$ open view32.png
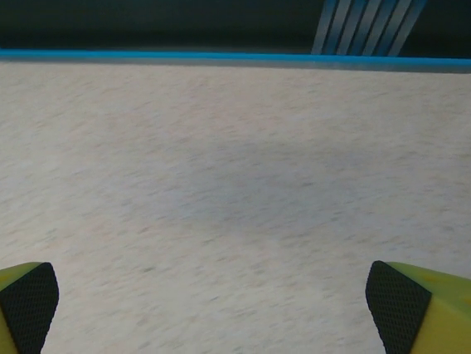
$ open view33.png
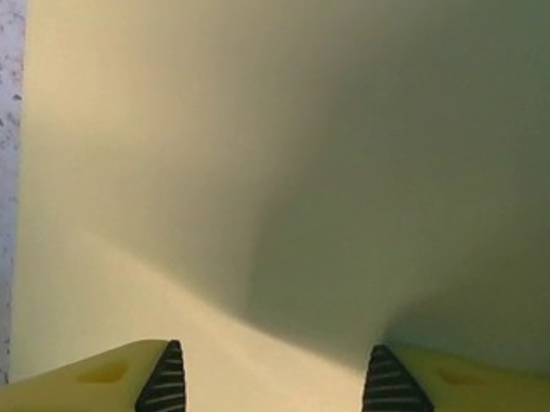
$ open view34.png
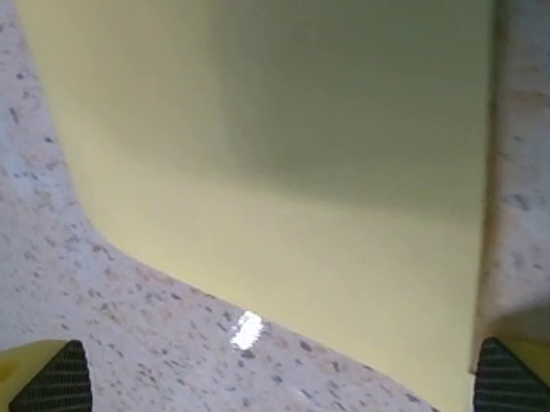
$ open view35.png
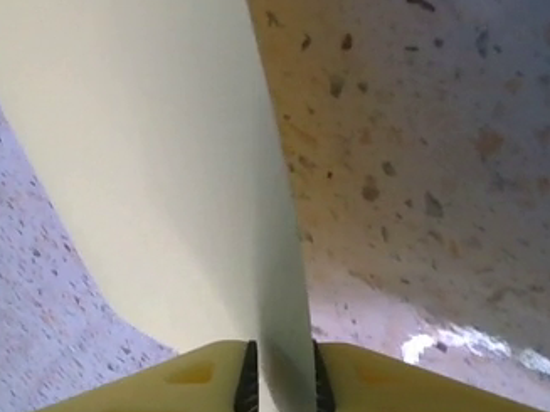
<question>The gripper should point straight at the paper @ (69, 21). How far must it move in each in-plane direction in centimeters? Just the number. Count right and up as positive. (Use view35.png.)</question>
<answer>(-3.7, 3.8)</answer>
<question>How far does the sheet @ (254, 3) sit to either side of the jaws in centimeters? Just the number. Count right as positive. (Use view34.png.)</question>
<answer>-0.4</answer>
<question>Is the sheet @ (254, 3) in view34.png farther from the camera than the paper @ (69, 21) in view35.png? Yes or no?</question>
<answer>No.</answer>
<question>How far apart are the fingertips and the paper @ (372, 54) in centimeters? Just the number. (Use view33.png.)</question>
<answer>4.6</answer>
